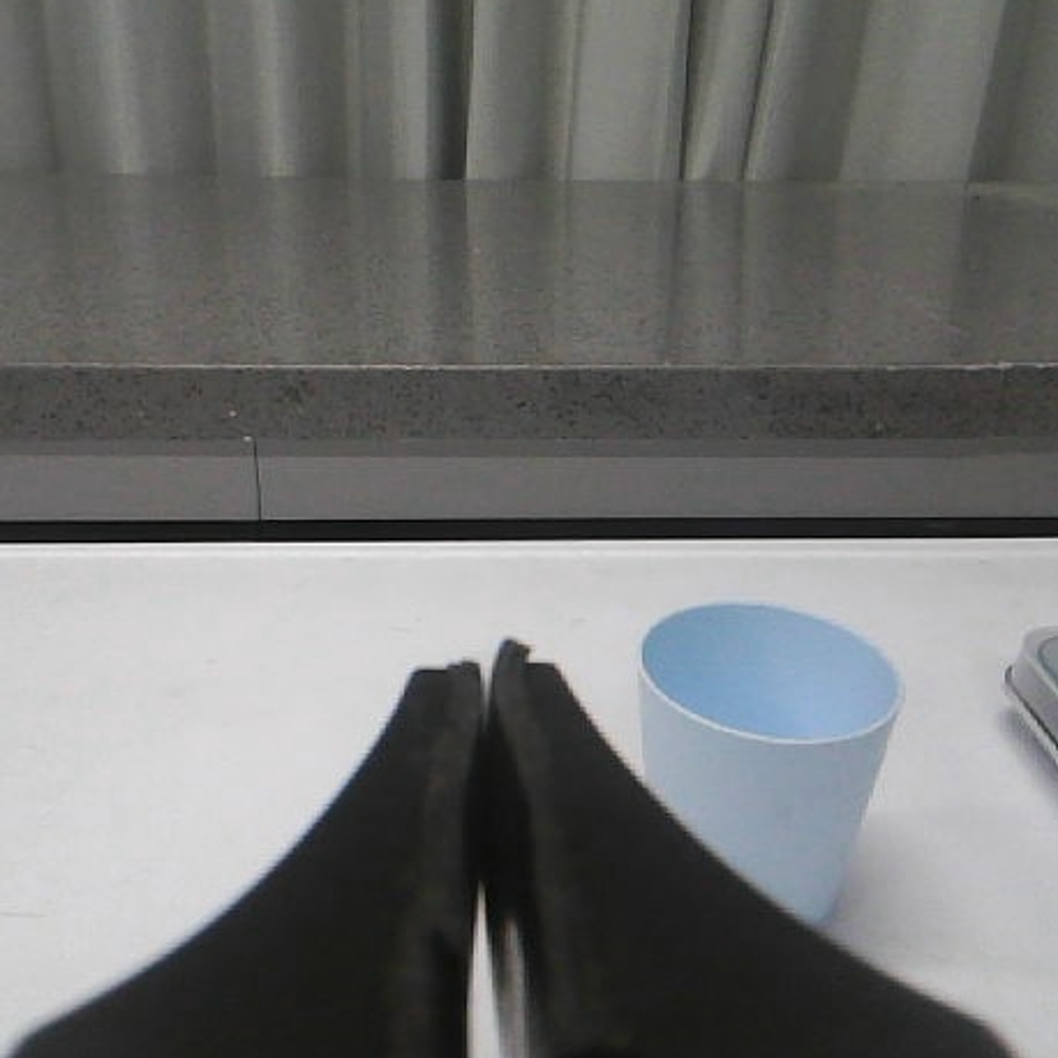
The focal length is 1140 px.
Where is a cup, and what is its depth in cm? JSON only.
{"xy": [770, 754], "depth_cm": 31.0}
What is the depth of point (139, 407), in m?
0.529
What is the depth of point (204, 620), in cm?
49.7
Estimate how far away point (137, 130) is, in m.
0.996
